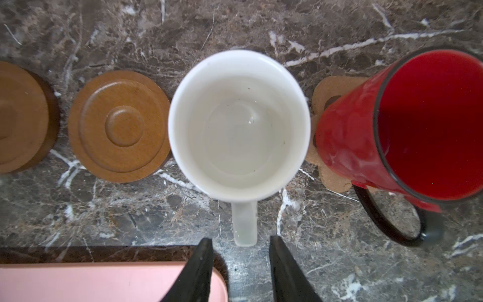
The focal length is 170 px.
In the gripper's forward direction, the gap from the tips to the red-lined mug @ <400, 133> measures 0.091 metres.
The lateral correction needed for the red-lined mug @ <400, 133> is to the right.
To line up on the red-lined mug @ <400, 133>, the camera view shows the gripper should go up.
